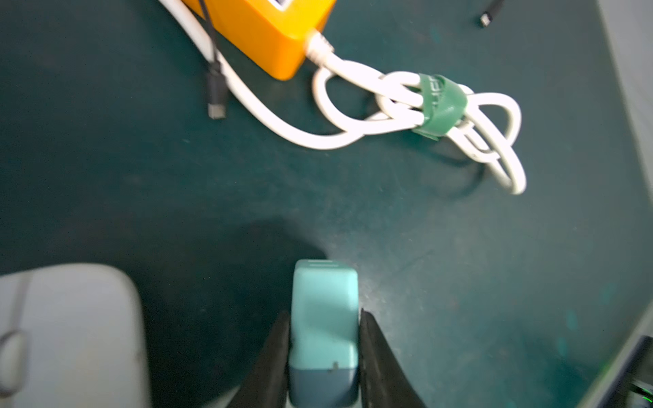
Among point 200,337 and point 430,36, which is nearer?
point 200,337

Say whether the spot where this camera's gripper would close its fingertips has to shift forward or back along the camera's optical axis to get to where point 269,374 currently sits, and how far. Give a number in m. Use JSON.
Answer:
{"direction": "back", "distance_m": 0.032}

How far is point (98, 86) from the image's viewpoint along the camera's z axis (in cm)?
9.9

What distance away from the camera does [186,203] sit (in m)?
0.11

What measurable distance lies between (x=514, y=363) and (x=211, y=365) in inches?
8.80

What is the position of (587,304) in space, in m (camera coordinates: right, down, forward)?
(0.271, 0.103, 0.233)

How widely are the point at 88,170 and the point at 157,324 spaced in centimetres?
6.7

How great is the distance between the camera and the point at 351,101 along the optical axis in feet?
0.49

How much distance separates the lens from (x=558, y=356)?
0.20m

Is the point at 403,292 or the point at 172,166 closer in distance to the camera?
the point at 172,166

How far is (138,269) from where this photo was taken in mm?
97

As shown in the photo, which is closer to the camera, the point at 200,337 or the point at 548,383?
the point at 200,337

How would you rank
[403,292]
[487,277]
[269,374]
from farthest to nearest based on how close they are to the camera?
[487,277] > [403,292] > [269,374]

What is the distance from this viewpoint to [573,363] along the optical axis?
0.21 m

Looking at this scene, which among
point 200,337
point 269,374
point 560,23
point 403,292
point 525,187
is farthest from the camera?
point 560,23

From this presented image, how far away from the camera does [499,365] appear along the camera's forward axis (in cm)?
17.4

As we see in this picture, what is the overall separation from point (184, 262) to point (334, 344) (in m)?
0.07

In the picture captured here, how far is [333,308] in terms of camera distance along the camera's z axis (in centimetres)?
7.8

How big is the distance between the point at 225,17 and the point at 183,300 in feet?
0.41

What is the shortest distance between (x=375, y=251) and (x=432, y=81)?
0.348ft

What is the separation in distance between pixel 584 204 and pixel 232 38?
1.230 feet

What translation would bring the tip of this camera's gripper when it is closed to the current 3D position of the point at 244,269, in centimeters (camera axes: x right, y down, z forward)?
(-3.9, -1.7, 1.8)

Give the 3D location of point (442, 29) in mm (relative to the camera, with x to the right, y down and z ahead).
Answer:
(100, -131, 191)

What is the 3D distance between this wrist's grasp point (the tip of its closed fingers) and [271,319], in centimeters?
3.3

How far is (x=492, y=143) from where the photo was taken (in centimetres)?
14.4

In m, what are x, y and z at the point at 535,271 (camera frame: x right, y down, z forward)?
(0.191, 0.063, 0.205)

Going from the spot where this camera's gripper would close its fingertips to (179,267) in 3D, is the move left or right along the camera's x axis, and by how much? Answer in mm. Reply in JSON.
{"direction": "left", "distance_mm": 65}
